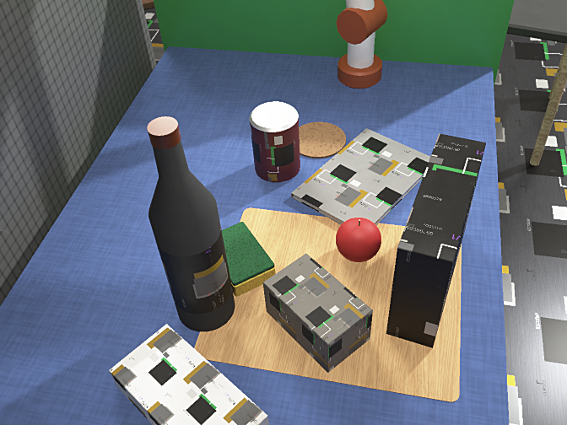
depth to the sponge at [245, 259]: 0.811 metres
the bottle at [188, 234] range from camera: 0.639 metres
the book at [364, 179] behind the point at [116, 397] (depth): 0.228 metres
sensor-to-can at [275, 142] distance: 0.895 metres
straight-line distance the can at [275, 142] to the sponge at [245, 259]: 0.192 metres
